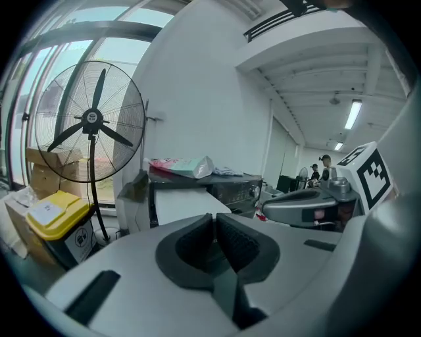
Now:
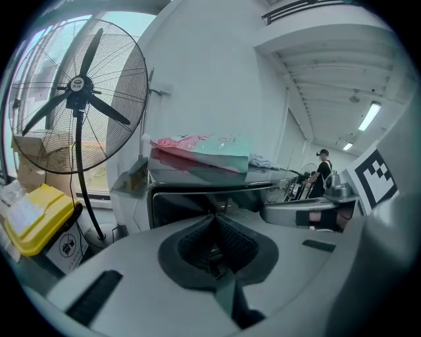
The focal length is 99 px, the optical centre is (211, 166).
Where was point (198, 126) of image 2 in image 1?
[187, 144]
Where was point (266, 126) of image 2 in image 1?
[251, 138]
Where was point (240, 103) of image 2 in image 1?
[223, 121]
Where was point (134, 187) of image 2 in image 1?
[136, 195]
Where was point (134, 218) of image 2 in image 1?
[135, 220]
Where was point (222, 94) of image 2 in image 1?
[206, 115]
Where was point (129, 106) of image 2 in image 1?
[131, 131]
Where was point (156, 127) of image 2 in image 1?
[153, 147]
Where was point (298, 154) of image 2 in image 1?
[290, 159]
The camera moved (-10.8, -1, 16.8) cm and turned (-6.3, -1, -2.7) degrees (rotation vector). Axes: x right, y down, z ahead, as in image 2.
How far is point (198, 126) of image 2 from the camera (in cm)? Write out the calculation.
Match in image 1: (187, 144)
Lens distortion: small
With the camera's turn undone = (187, 144) rotated by (6.3, 1, 2.7) degrees = (189, 131)
Disparity in x = 189 − 198 = -9 px, too small to triangulate
Depth ≈ 80.1 cm
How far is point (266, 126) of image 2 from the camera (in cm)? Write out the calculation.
Match in image 1: (251, 138)
Lens distortion: too large to triangulate
Depth ≈ 131.1 cm
